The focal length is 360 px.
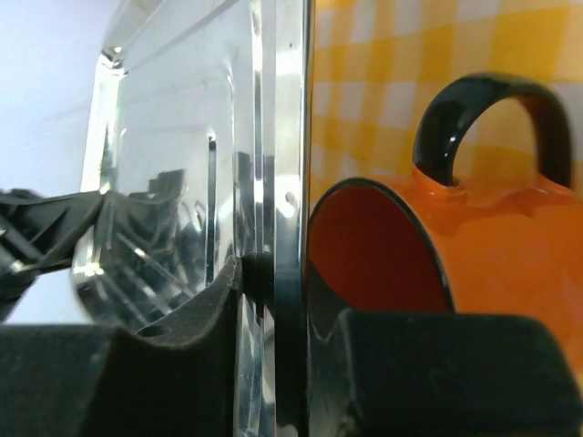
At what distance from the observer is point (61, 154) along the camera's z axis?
565 millimetres

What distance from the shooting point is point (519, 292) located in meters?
0.10

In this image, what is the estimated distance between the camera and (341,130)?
26.8cm

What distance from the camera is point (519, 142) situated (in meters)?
0.15

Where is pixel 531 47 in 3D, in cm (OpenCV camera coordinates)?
(9.1, -6.7, 13.5)

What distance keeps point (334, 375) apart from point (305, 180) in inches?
2.14

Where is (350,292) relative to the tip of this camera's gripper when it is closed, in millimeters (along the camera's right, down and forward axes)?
(34, 14, 9)

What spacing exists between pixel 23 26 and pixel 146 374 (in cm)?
60.5

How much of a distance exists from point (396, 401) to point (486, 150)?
157 mm

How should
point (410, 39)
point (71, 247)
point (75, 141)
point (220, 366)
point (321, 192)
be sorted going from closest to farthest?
point (220, 366) → point (410, 39) → point (321, 192) → point (71, 247) → point (75, 141)

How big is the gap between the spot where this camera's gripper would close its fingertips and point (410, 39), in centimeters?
14.3

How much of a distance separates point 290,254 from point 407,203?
0.04 meters

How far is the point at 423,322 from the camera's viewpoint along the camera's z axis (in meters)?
0.04

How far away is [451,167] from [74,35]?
570 mm

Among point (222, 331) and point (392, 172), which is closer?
point (222, 331)

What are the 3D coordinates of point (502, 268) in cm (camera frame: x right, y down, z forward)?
(5.9, 1.3, 10.0)

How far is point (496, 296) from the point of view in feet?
0.31

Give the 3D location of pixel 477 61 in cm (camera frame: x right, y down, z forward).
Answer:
(8.2, -7.1, 15.7)

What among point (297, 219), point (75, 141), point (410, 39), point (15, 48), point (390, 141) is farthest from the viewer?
point (75, 141)

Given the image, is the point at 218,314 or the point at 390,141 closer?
the point at 218,314

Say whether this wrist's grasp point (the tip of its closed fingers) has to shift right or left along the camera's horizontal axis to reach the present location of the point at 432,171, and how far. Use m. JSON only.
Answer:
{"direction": "right", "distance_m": 0.050}

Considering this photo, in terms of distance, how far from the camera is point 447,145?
0.10 m

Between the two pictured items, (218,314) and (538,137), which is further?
(538,137)

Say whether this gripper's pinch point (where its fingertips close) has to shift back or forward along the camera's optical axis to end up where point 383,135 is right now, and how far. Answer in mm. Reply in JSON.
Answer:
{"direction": "forward", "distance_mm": 73}

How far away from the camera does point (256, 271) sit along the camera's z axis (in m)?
0.12

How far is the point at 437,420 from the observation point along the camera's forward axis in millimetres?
30
